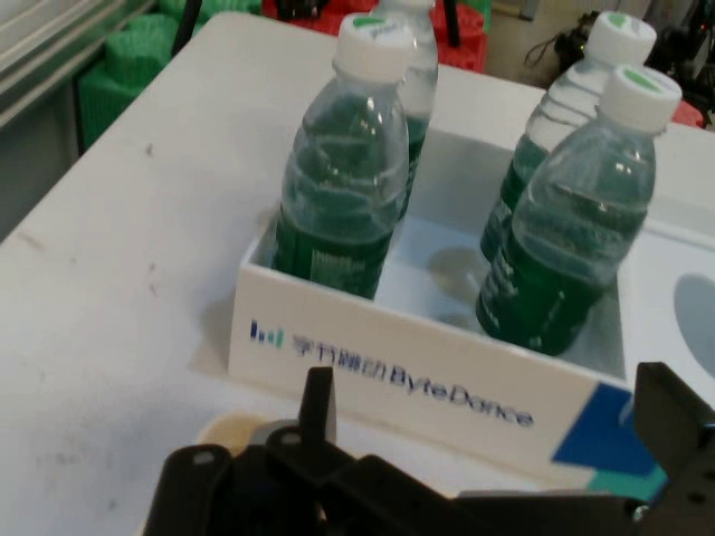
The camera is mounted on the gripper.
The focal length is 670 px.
<question>Point to any bottles, then give the depth in cm. Write missing for anything that's not in the picture.</question>
<answer>column 341, row 190, 30.8 cm</answer>
<question>How far off is the spot at pixel column 324, row 107 from the spot at pixel column 234, row 78, in cm?</question>
<answer>36.6</answer>
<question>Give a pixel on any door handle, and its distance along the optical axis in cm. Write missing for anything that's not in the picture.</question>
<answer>missing</answer>
